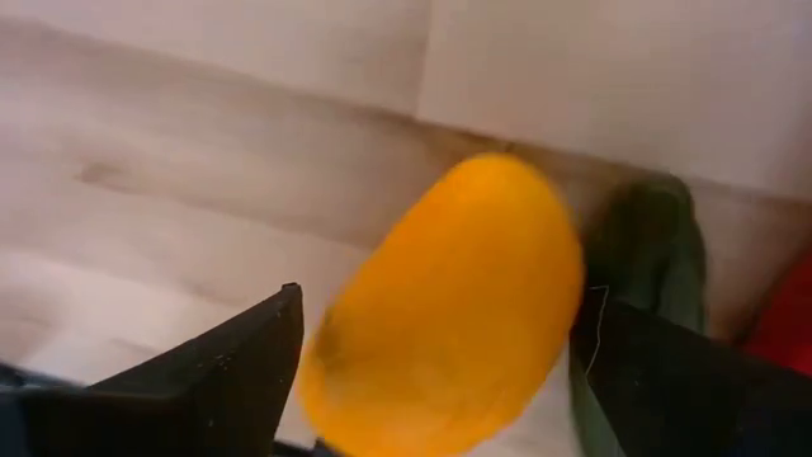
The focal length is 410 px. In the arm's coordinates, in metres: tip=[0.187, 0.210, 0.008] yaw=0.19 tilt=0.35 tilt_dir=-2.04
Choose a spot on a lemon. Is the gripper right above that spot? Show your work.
Lemon: pixel (443, 311)
Going straight down, the gripper lands at: (443, 302)
Gap right in the picture ≈ 0.002 m
Gap up in the picture ≈ 0.016 m (measured in the arm's xy plane; from this camera angle, the point appears below the landing spot)
Picture right, in the arm's axes = (cos(yaw), sin(yaw)) = (cos(0.19), sin(0.19)) = (0.982, 0.189)
Picture up, in the arm's axes = (-sin(yaw), cos(yaw)) = (-0.189, 0.982)
Move = gap right · picture right + gap up · picture up = 0.002 · (0.982, 0.189) + 0.016 · (-0.189, 0.982) = (-0.001, 0.016) m
New position = tip + move = (0.187, 0.210) + (-0.001, 0.016) = (0.186, 0.226) m
Distance to move = √((-0.001)² + 0.016²) = 0.016 m
Lined up (within 0.02 m)? 0.016 < 0.02, so yes
